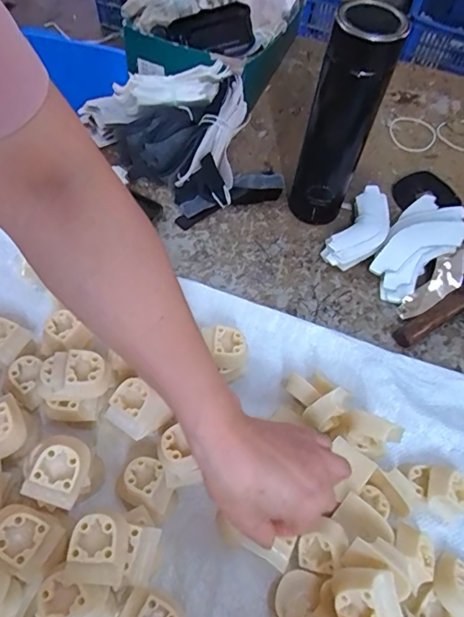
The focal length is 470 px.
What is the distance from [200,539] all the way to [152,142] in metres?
0.416

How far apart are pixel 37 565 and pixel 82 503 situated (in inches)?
2.57

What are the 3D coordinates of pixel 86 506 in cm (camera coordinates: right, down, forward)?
(-12.1, 16.5, 38.6)

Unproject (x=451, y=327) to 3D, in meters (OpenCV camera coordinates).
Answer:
(0.237, 0.020, 0.504)

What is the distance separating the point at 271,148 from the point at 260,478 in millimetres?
478

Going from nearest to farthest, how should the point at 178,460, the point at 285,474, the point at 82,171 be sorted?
the point at 82,171, the point at 285,474, the point at 178,460

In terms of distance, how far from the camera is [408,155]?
0.663 m

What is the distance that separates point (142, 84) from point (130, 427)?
16.41 inches

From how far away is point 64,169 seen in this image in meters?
0.265

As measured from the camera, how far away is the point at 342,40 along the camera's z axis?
400 millimetres

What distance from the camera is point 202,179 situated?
0.559m

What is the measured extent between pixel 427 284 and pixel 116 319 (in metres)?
0.385

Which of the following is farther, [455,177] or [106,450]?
[455,177]

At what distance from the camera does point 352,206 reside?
1.918 ft

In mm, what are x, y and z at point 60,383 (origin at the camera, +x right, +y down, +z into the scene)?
(-135, 59, 368)

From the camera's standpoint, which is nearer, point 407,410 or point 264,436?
point 264,436

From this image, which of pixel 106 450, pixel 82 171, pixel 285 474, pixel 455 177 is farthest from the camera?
pixel 455 177

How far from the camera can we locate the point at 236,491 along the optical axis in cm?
29.3

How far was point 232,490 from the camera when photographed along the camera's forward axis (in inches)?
11.57

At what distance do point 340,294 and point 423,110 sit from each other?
0.366 m

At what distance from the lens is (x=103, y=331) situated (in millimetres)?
298

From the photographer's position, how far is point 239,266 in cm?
53.2

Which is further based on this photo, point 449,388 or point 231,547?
point 449,388
